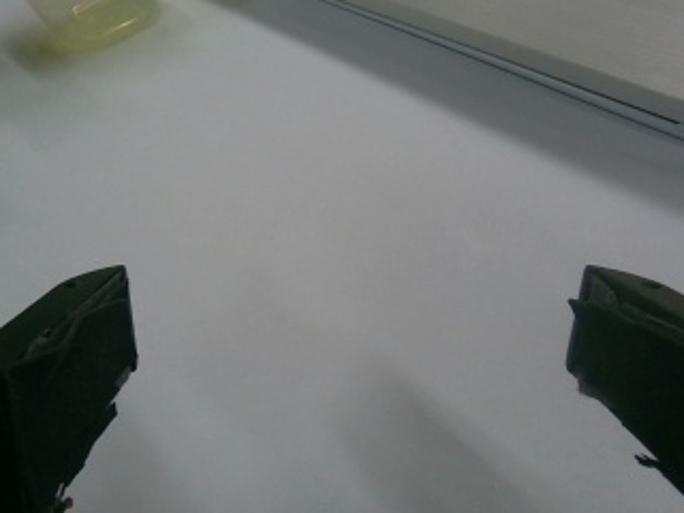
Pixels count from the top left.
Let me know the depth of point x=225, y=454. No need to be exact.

That's 0.14 m.

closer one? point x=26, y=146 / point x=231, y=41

Point x=26, y=146, it seems.

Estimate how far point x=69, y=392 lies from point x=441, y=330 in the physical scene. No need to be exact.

Around 0.12 m, point to point.

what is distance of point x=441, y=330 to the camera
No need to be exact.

0.16 m or so.

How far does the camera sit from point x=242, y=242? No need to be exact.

Its depth is about 0.19 m.

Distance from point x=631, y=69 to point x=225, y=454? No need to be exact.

~0.22 m

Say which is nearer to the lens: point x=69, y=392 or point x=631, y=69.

Point x=69, y=392.

